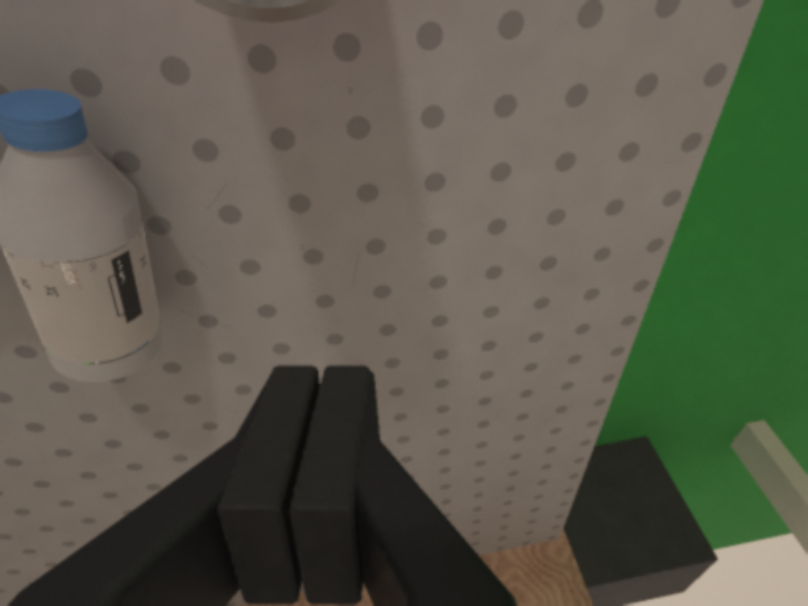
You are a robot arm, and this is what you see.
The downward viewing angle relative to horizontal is 45°.
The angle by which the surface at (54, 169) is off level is 36°.
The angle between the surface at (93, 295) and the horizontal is 22°.
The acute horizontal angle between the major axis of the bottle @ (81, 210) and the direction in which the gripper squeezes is 78°.
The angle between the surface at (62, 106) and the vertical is 0°.
